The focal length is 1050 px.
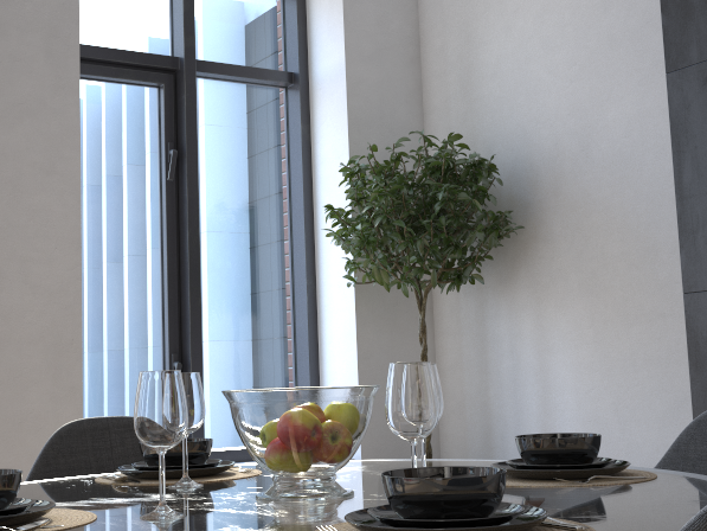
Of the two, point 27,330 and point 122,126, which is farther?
point 122,126

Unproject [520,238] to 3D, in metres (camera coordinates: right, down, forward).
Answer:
(0.72, -0.12, 4.59)

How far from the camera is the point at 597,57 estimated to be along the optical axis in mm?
4236

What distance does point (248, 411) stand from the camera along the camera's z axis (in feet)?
5.71

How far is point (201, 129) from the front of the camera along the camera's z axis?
16.6 feet

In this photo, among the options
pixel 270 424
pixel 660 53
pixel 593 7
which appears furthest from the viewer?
pixel 593 7

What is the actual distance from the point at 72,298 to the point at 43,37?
106 cm

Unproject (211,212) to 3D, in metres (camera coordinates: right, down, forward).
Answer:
(-0.68, -0.25, 5.03)

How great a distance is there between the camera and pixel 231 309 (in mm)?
5031

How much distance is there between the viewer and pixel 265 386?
5.09 m

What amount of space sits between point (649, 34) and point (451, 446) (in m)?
2.07

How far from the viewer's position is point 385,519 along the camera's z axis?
4.23 ft

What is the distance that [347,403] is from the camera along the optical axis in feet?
5.70

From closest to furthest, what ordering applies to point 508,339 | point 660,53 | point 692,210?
point 692,210, point 660,53, point 508,339

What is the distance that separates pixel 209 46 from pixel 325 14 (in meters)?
0.59

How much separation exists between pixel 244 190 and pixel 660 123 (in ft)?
6.75

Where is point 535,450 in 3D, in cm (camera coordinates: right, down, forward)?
(34, 34, 196)

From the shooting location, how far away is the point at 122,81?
15.9 feet

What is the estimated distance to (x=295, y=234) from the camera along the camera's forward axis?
17.2ft

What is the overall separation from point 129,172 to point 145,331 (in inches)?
29.1

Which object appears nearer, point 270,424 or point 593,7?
point 270,424

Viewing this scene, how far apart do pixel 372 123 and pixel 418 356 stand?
113 centimetres

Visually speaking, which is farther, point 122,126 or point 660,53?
point 122,126
